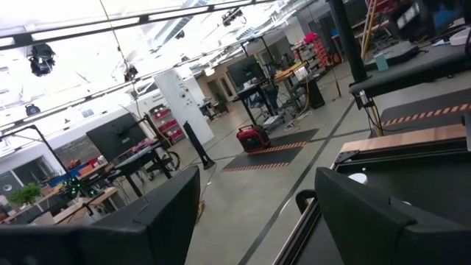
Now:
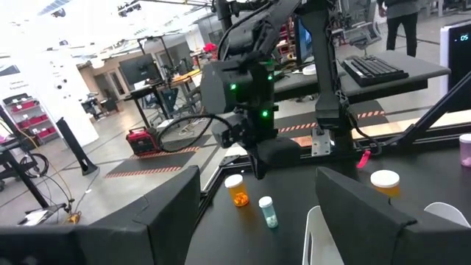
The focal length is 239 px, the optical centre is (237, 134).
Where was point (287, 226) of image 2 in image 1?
hidden
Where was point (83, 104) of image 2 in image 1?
[201, 108]
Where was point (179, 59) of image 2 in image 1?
[280, 55]
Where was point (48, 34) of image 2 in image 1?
[173, 54]
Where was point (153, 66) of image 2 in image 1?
[256, 66]
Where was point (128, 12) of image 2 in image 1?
[231, 20]
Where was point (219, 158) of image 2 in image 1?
[331, 154]
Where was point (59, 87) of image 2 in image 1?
[183, 95]
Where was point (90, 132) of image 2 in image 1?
[207, 132]
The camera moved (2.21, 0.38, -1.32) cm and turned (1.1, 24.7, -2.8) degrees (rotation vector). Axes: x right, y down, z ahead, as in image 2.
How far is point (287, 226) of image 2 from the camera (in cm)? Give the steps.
In image 1: hidden, so can't triangulate
Depth by eye ≈ 48.3 cm
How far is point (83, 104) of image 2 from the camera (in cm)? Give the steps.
In image 1: (201, 108)
Lens distortion: small
Corrected for the turn = (201, 108) rotated by (-1.1, -24.7, 2.8) degrees = (82, 104)
Disparity in x = 82 - 83 = -1 px, too small to triangulate
Depth by eye ≈ 500.6 cm
